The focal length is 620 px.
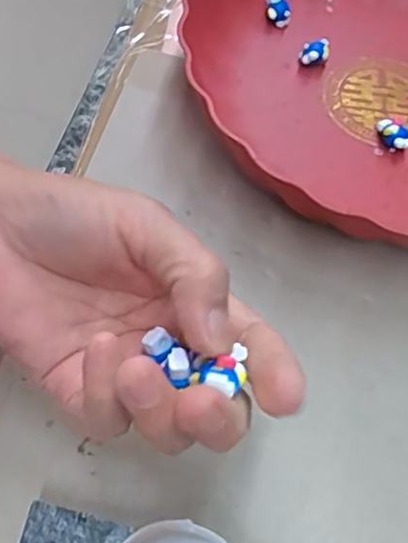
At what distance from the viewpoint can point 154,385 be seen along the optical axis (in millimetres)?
184

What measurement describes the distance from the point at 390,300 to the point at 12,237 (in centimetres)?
19.2

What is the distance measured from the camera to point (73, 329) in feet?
0.738

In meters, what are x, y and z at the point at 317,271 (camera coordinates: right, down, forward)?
(0.056, 0.000, 0.325)

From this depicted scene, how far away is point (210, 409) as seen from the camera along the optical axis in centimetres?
18.1

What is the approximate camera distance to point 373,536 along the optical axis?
266 millimetres

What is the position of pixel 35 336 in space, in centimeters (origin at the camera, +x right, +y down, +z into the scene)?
(-6.2, 2.4, 21.9)

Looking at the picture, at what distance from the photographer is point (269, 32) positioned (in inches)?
15.83

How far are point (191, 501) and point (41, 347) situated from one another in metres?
0.096

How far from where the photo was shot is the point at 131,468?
0.265 m

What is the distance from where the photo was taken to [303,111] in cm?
37.7

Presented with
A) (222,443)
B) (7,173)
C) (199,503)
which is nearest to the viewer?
(222,443)

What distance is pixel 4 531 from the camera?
0.806 ft

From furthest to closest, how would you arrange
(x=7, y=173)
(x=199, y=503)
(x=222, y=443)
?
1. (x=199, y=503)
2. (x=7, y=173)
3. (x=222, y=443)

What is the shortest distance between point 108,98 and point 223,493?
0.231m

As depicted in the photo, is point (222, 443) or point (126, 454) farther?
point (126, 454)

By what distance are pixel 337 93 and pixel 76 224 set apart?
23.2 cm

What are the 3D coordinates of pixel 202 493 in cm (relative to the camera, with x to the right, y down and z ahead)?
(-0.2, 9.3, 26.2)

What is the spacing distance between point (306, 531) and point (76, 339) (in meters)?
0.125

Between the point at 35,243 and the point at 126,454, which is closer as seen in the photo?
the point at 35,243

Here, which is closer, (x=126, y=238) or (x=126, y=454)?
(x=126, y=238)

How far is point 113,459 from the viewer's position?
0.871ft

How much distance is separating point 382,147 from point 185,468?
213 millimetres
